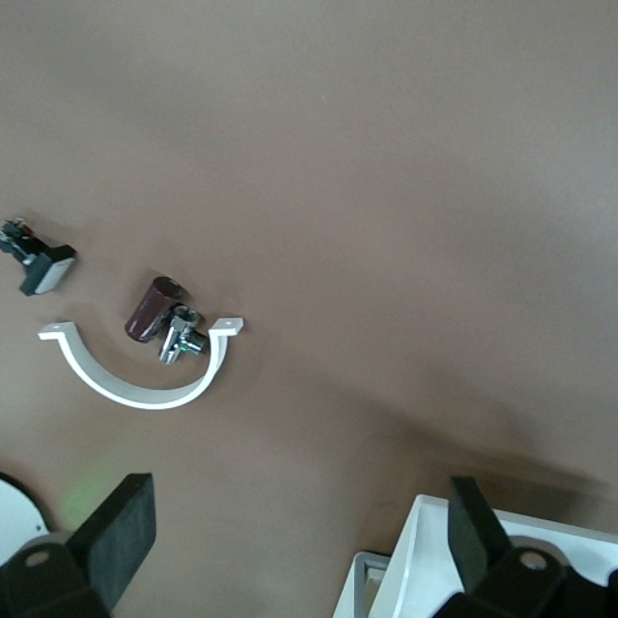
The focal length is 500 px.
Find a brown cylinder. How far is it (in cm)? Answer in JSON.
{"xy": [164, 295], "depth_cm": 44.5}
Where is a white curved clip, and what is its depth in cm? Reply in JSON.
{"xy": [126, 393], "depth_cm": 51.2}
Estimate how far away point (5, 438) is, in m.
0.57
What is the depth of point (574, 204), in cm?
40.3
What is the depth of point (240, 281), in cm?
45.9
